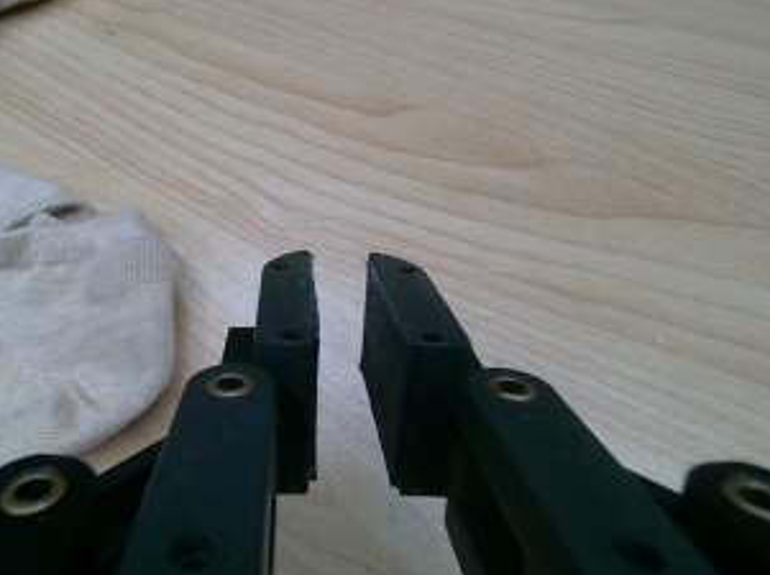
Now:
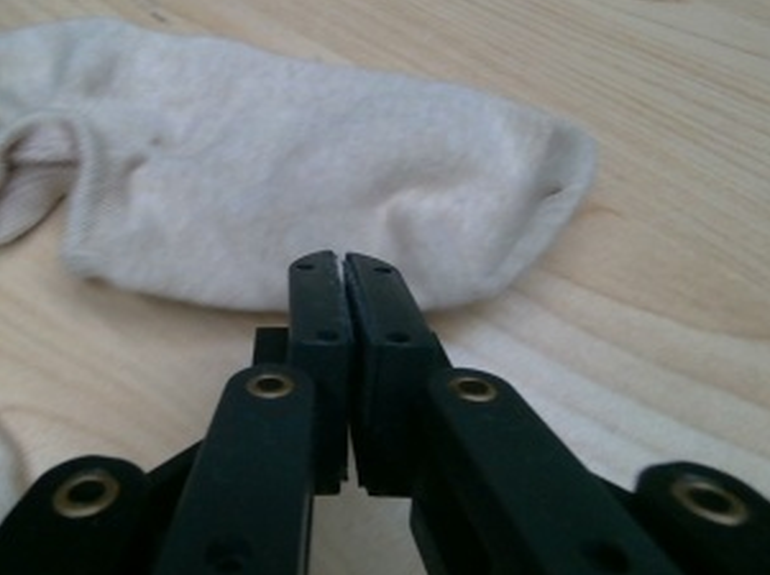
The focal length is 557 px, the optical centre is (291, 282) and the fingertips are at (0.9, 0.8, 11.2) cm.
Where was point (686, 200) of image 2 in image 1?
[472, 97]
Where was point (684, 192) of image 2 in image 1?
[470, 93]
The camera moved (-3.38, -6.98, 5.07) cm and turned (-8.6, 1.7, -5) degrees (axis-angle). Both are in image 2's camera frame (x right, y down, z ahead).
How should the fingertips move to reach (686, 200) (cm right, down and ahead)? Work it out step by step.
In image 1: (472, 97)
Lens distortion: small
With the camera's turn undone = (472, 97) rotated by (8.6, -1.7, 5) degrees = (484, 18)
Shift in x = 484 − 686 = -202 px
Pixels from centre = 484 − 291 = 193 px
Depth = (focal length × move right − pixels from centre × move ahead) ÷ shift = (557 × (-3.38) − 193 × 5.07) ÷ (-202) = (-1882.66 − 978.51) ÷ (-202) = -2861.17 ÷ (-202) = 14.2 cm
Right of the camera = (x − centre x) × depth ÷ focal length = (686 − 291) × 14.2 ÷ 557 = 10.1 cm
Down from the camera = (y − centre y) × depth ÷ focal length = (200 − 282) × 14.2 ÷ 557 = -2.1 cm
From the fingertips = (right, down, depth) − fingertips = (10.1, -2.1, 14.2) − (0.9, 0.8, 11.2) = (9.2, -2.9, 3.0) cm
Between the fingers? no
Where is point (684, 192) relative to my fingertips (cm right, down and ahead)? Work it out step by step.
In image 1: (470, 93)
Lens distortion: small
With the camera's turn undone = (470, 93) rotated by (8.6, -1.7, 5) degrees = (483, 14)
Shift in x = 483 − 684 = -201 px
Pixels from centre = 483 − 291 = 192 px
Depth = (focal length × move right − pixels from centre × move ahead) ÷ shift = (557 × (-3.38) − 192 × 5.07) ÷ (-201) = (-1882.66 − 973.44) ÷ (-201) = -2856.1 ÷ (-201) = 14.2 cm
Right of the camera = (x − centre x) × depth ÷ focal length = (684 − 291) × 14.2 ÷ 557 = 10.0 cm
Down from the camera = (y − centre y) × depth ÷ focal length = (192 − 282) × 14.2 ÷ 557 = -2.3 cm
From the fingertips = (right, down, depth) − fingertips = (10.0, -2.3, 14.2) − (0.9, 0.8, 11.2) = (9.1, -3.1, 3.0) cm
Between the fingers? no
